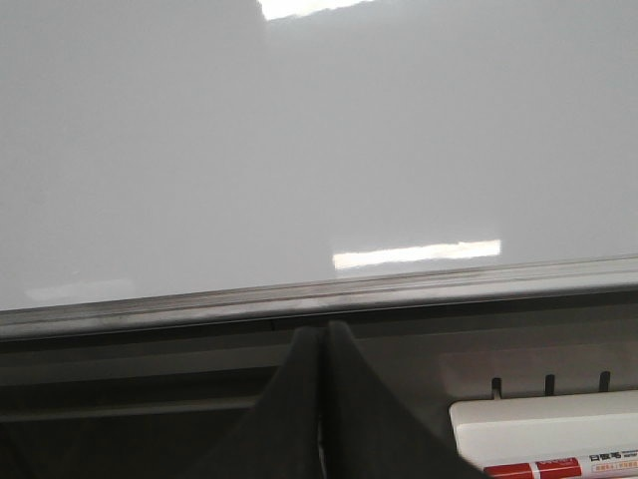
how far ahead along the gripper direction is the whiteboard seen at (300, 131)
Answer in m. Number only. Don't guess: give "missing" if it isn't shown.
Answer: 0.223
